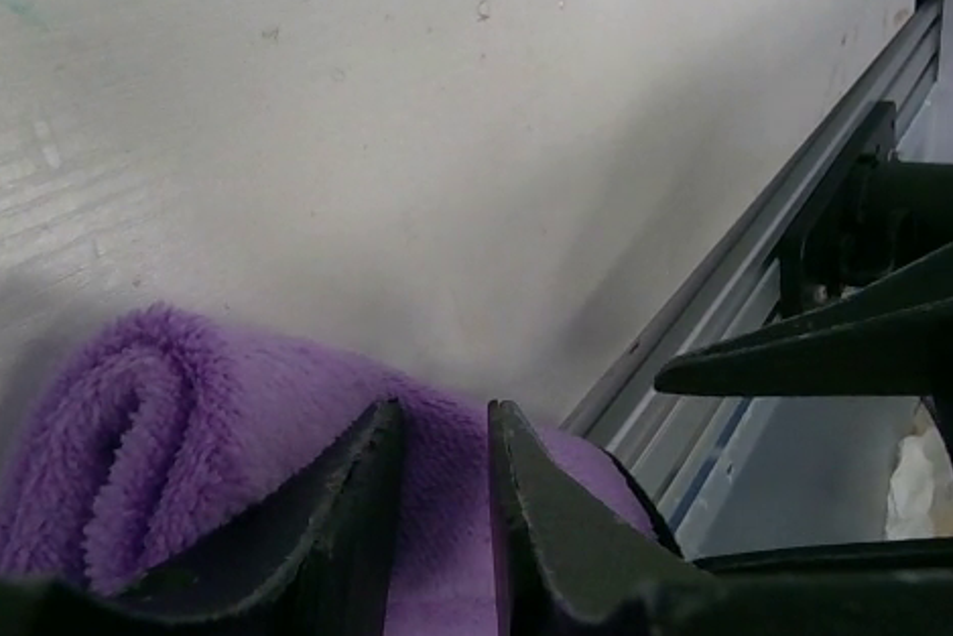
How far should you strafe to line up with the purple towel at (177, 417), in cm? Format: JSON Use signs: + is right.
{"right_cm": -3.3}
